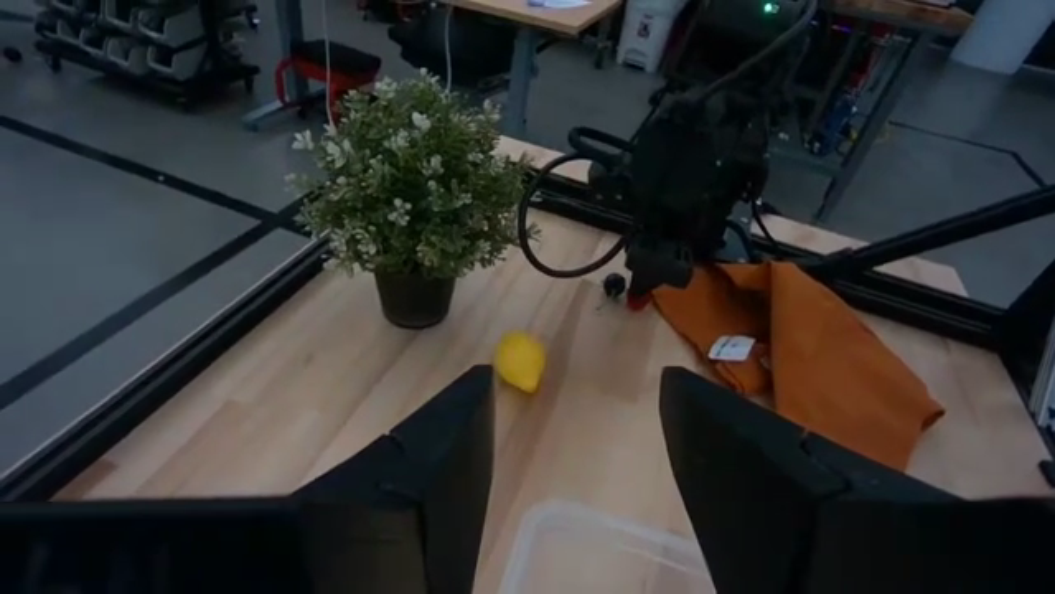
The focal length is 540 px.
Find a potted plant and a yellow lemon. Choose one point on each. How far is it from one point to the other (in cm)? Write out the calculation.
Potted plant: at (416, 190), depth ≈ 38.5 cm
Yellow lemon: at (521, 353), depth ≈ 46.0 cm
Offset across the image ≈ 14.6 cm
Depth offset = 46.0 − 38.5 = 7.5 cm
Distance = √(offset across the image² + depth offset²) = √(14.6² + 7.5²) = 16.4 cm
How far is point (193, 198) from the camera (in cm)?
214.9
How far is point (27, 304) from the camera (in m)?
1.608
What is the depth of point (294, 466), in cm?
38.7
